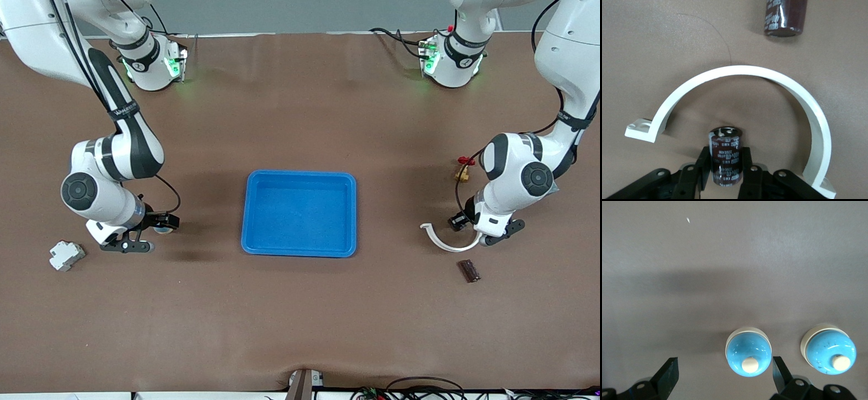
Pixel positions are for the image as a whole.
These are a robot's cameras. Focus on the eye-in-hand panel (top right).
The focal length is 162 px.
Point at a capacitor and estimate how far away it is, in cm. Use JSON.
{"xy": [725, 155], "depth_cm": 13.6}
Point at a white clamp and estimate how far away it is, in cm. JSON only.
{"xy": [739, 71], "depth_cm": 12.8}
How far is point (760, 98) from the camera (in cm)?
15.4
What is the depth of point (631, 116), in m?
0.153
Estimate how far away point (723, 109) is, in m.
0.155
